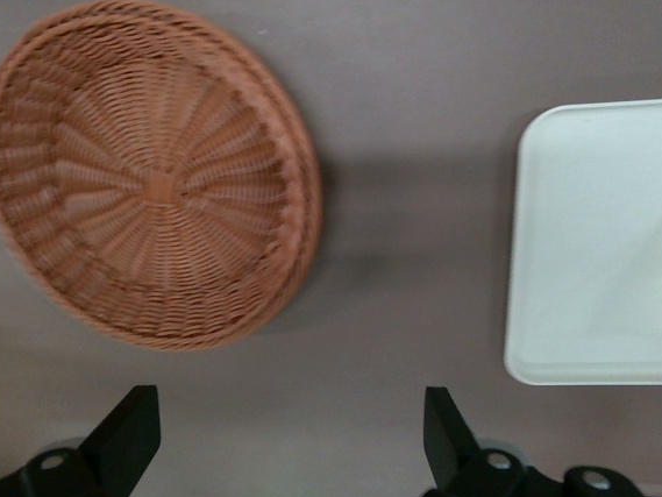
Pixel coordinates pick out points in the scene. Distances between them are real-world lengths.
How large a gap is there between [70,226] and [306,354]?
10.44 inches

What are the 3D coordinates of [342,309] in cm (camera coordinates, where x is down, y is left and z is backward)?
(6.0, -1.1, -45.1)

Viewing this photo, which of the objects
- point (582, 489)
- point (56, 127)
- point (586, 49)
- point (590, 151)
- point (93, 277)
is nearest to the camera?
point (582, 489)

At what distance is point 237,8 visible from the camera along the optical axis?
36.3 cm

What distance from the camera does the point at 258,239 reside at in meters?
0.42

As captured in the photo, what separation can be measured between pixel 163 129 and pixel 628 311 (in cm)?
45.6

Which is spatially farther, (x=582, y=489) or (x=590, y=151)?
(x=590, y=151)

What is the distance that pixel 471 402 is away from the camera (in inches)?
18.70

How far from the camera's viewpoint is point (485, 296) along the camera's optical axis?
0.43 meters

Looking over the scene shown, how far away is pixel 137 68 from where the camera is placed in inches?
14.80

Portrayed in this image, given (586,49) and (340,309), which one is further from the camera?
(340,309)

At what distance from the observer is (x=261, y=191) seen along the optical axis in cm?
40.2

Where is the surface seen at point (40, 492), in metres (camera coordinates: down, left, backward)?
(0.051, 0.060, -0.093)

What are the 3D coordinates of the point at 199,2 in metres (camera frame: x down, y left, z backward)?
(-0.200, 0.107, -0.364)

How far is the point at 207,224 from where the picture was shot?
418 millimetres

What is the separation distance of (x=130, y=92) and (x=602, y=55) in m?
0.39

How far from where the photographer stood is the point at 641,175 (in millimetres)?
377

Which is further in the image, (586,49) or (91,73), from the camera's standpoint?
(91,73)

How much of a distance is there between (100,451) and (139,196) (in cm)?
34.2

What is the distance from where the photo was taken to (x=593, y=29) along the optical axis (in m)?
0.34

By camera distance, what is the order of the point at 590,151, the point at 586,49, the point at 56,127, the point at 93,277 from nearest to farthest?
the point at 586,49 → the point at 590,151 → the point at 56,127 → the point at 93,277

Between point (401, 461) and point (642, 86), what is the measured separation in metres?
0.43

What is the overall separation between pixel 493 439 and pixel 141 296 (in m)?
0.40
